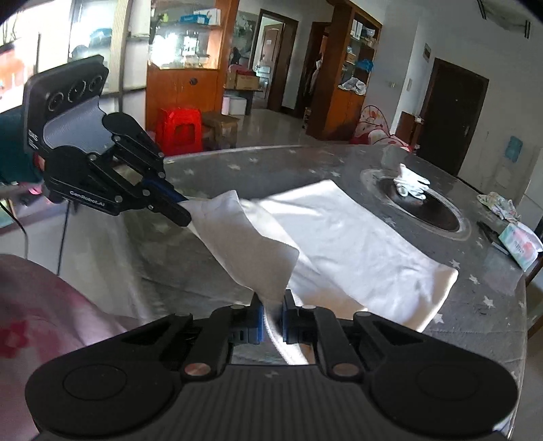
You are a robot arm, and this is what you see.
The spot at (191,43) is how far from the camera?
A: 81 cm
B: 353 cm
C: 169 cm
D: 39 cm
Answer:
C
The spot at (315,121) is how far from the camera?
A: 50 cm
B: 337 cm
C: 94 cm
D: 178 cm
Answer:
B
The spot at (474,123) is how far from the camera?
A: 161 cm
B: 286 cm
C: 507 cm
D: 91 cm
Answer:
B
